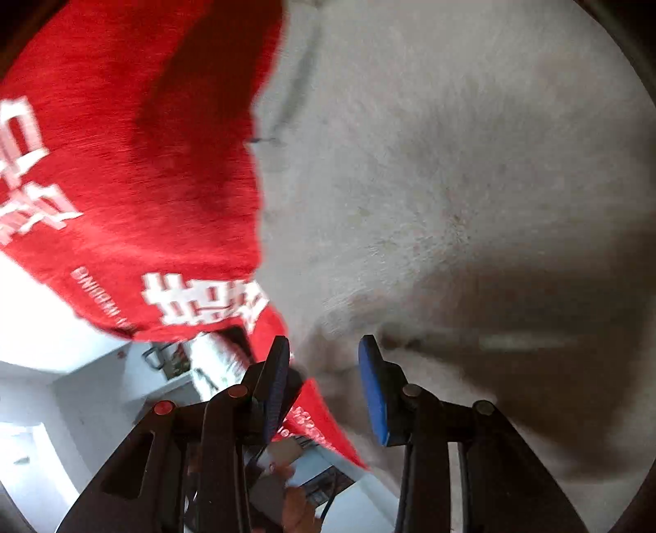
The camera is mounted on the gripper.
Operator: Estimate the distance that separates the point at (117,374) and the point at (156,100). (in millimetres)
Robot: 3186 mm
Operator: Estimate the distance that separates the point at (126,353) and the point at (196,320). (in millimetres)
Robot: 2447 mm
Operator: Estimate the distance that separates the point at (153,108) and the point at (255,113). (in millimetres)
Robot: 77 mm
Operator: How much distance separates the camera from the point at (255,113), in millimetres?
Robot: 156 mm
Operator: Need depth of the point at (153,108) from the camera. (in millimetres)
Robot: 109 mm
Operator: Range to the point at (117,374), in millimetres?
Robot: 2005 mm
Operator: What is the range offset of the point at (196,320) behind the point at (156,100), in millimetres?
Robot: 555 mm
Operator: Is the point at (180,114) farther from the camera than the point at (126,353)?
Robot: no
